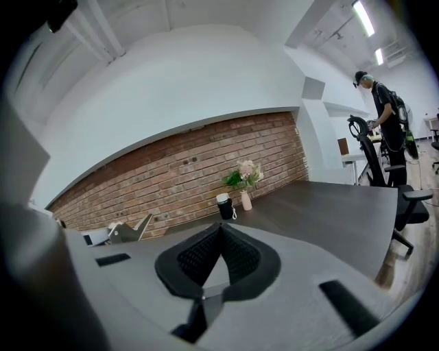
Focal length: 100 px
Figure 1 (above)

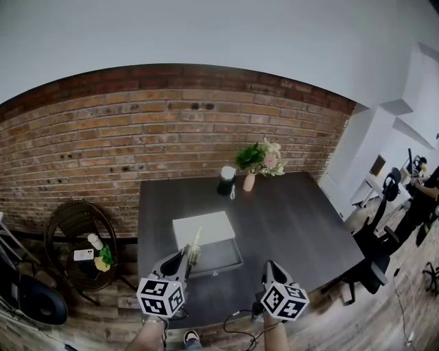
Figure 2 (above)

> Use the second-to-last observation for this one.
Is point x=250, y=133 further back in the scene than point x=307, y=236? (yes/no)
yes
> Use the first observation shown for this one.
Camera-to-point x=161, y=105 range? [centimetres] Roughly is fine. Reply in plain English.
In camera coordinates, point x=161, y=105 has a depth of 59 cm.
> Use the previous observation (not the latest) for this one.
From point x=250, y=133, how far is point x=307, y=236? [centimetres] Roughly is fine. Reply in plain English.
The distance of point x=250, y=133 from point x=307, y=236 is about 78 cm.
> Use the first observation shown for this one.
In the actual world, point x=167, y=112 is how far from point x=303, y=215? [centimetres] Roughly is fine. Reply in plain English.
Point x=167, y=112 and point x=303, y=215 sit about 99 cm from each other.
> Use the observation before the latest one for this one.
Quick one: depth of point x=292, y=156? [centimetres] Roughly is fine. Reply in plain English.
The distance from the camera to point x=292, y=156 is 87 cm.
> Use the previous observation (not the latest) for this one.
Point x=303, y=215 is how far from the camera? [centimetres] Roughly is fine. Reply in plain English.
The distance from the camera to point x=303, y=215 is 38 cm.
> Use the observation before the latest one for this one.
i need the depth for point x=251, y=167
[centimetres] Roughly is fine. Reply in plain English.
The range from the camera to point x=251, y=167 is 59 cm.
